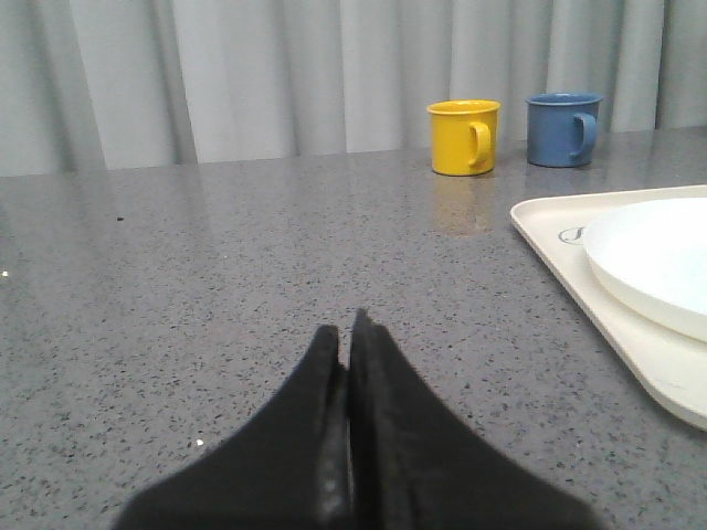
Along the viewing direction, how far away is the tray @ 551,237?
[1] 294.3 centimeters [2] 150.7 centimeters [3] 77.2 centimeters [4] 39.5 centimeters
4
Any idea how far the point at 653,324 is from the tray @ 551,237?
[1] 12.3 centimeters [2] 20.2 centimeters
1
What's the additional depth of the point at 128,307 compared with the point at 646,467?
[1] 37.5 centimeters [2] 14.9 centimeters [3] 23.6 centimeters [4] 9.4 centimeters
2
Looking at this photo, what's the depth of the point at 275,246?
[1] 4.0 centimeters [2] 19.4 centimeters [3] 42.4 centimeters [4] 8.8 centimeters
3
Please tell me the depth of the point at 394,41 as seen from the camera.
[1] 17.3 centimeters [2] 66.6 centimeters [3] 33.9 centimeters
2
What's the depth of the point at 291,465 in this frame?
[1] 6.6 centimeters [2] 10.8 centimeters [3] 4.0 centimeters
1
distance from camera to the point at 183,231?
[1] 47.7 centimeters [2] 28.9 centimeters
1
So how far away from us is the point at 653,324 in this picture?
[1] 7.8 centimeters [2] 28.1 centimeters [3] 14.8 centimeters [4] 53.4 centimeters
2
